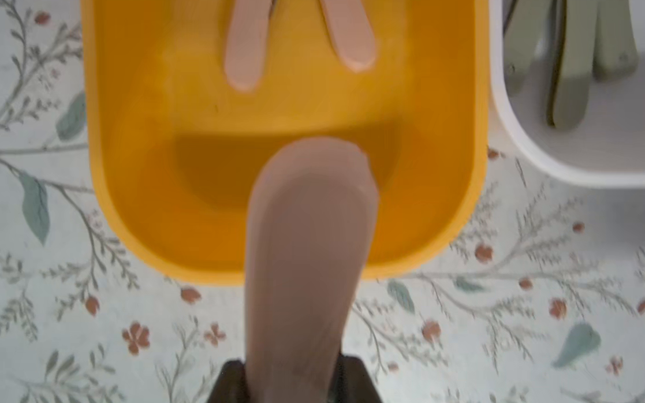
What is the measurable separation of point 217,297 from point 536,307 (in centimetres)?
18.9

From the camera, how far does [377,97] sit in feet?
0.709

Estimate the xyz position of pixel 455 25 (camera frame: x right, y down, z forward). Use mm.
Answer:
(59, -74, 170)

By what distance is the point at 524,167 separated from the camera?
233 millimetres

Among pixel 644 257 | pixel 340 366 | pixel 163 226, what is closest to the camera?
pixel 340 366

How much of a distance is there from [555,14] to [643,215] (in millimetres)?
124

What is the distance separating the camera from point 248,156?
0.699 feet

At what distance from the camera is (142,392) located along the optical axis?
0.764 feet

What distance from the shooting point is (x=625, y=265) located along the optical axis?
24.7 centimetres

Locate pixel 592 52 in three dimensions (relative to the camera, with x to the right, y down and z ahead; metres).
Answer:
(0.146, -0.077, 0.212)

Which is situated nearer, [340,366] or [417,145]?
[340,366]

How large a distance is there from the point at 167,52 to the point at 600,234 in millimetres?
270

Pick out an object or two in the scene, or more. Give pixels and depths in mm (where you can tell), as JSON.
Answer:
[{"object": "yellow-orange storage box", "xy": [110, 175], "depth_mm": 154}, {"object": "peach-pink fruit knife", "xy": [307, 247]}]

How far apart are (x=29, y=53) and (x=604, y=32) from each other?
318mm

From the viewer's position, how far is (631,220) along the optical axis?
243 millimetres

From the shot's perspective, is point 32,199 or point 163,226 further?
point 32,199

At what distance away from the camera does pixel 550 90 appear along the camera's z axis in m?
0.216

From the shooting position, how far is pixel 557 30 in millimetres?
211
